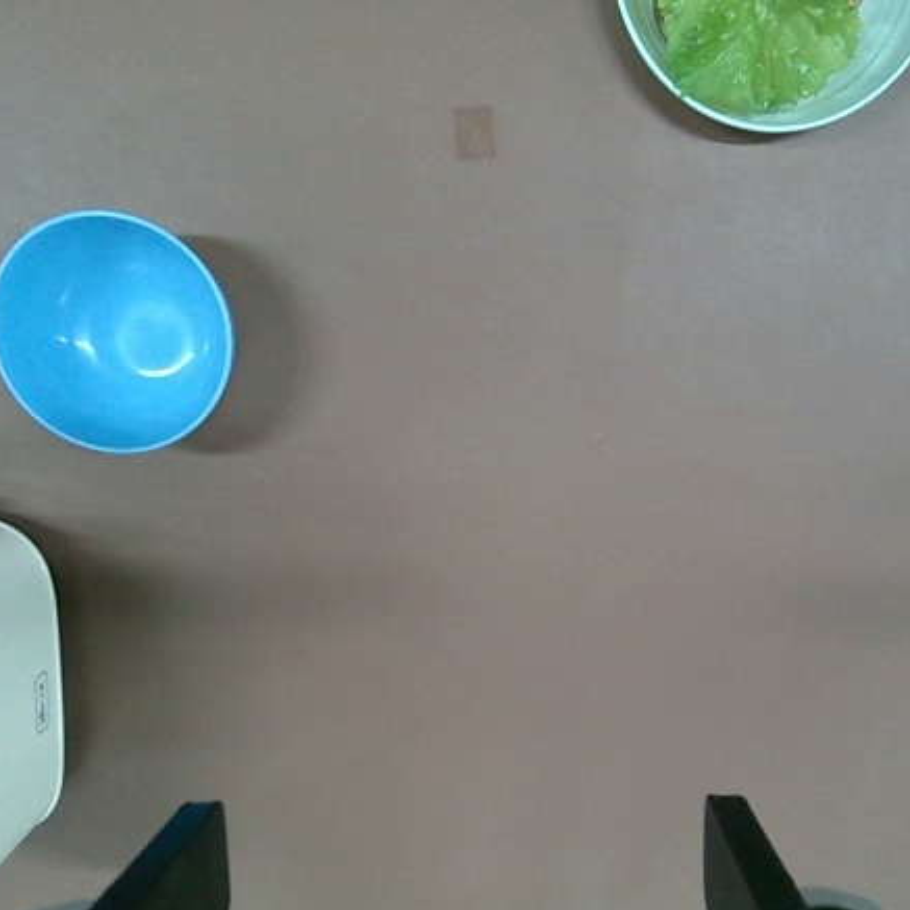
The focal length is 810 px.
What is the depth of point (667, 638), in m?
0.571
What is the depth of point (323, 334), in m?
0.512
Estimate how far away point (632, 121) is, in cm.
48.8
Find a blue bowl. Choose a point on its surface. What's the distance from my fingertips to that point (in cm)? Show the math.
Where the fingertips would meet: at (470, 814), depth: about 16.4 cm
Blue bowl: at (109, 321), depth: about 49.4 cm
Forward = object depth - fingertip depth = 49.4 - 16.4 = 33.0 cm
Right of the fingertips: about -24.3 cm
Down from the fingertips: about -17.7 cm
Straight-line distance = sqrt(forward^2 + right^2 + down^2) = sqrt(33.0^2 + (-24.3)^2 + (-17.7)^2) = 44.6 cm
